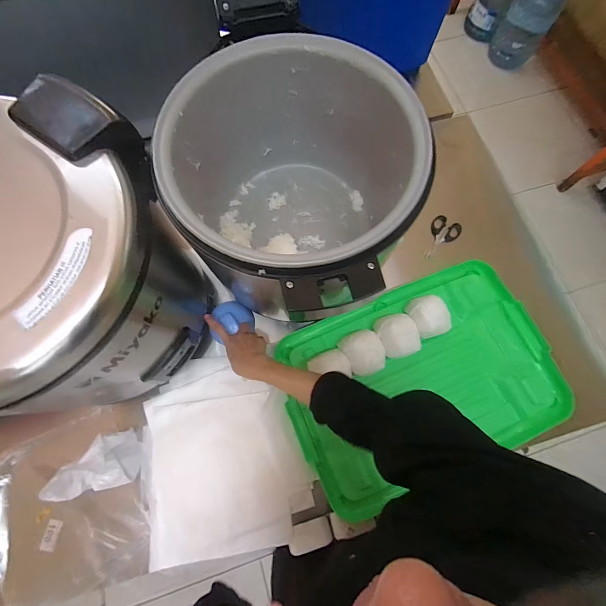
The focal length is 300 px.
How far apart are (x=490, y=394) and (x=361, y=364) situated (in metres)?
0.269

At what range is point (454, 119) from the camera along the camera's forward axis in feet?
2.864

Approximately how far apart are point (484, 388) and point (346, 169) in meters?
0.522

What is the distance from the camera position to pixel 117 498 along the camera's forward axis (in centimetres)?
54.8

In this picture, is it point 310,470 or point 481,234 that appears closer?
point 310,470

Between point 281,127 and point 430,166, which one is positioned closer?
point 430,166

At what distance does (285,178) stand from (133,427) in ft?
1.963

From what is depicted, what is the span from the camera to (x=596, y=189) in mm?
1623

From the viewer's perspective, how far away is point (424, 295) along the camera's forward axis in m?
0.638

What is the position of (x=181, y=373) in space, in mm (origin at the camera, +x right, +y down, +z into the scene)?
(-256, 149, 626)

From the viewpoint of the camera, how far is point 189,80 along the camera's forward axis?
403 mm

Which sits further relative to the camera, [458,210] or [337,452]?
[458,210]

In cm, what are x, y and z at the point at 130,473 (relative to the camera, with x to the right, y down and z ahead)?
(-32.4, 32.1, 56.0)

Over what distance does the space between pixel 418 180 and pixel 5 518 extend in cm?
89.7

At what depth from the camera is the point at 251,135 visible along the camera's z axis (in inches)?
21.99

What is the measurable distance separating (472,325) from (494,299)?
76mm

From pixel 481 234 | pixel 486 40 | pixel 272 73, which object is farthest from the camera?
pixel 486 40

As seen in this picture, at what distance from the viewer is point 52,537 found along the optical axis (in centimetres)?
54.2

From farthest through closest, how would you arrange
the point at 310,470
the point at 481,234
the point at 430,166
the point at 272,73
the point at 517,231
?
the point at 481,234 > the point at 517,231 > the point at 310,470 > the point at 272,73 > the point at 430,166

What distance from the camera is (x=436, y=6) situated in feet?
2.307

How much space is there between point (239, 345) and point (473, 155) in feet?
2.818

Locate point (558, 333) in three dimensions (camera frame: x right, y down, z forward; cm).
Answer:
(61.6, 7.4, 71.7)

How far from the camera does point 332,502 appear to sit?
21.15 inches
